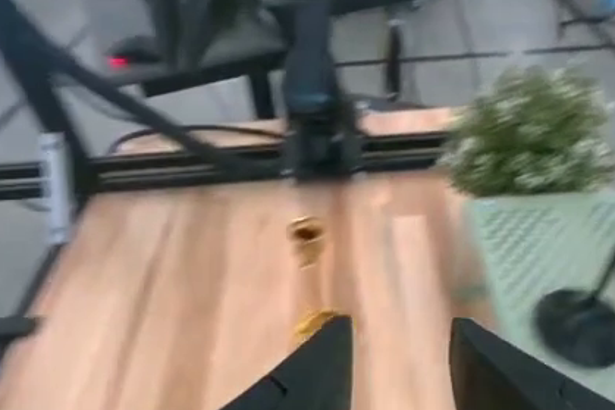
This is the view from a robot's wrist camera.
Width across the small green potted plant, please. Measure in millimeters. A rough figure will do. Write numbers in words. one hundred fifty millimetres
